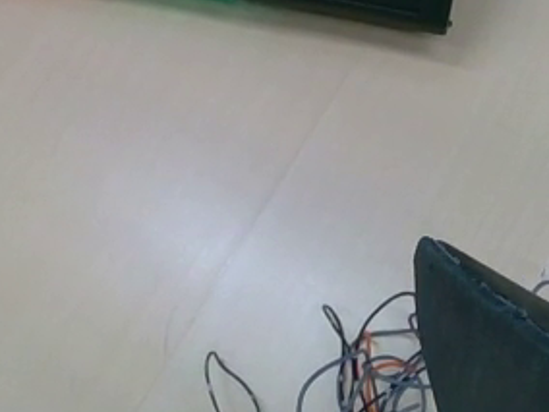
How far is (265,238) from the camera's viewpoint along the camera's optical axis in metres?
0.398

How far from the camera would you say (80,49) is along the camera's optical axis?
1.525 ft

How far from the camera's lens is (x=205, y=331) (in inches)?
15.32

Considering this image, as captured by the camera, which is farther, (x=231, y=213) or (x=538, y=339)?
(x=231, y=213)

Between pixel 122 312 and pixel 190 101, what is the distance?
0.409 feet

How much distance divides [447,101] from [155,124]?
0.162 m

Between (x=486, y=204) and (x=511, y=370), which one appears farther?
(x=486, y=204)

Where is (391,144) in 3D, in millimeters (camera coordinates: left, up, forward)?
(-60, 32, 401)

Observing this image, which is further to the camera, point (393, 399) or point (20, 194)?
point (20, 194)

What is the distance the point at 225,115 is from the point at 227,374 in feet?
0.465

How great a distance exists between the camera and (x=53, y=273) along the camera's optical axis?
1.370ft

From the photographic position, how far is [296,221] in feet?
1.307

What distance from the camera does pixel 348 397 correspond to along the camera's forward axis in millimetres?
364

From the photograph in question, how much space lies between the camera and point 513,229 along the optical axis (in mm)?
374

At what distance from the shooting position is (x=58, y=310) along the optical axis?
40.9 cm

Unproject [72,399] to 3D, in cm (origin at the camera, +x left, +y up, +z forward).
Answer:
(10.4, -9.9, 39.2)

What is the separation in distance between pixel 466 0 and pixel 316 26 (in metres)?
0.083

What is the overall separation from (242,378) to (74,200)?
14.1cm

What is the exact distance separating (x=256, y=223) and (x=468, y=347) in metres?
0.285

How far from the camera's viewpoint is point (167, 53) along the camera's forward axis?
17.71 inches

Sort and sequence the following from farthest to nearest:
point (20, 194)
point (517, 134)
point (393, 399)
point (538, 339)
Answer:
point (20, 194) > point (517, 134) > point (393, 399) > point (538, 339)

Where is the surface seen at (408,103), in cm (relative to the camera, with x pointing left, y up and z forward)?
(-7.0, 5.4, 40.7)

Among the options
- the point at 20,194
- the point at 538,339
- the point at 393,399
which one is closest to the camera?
the point at 538,339
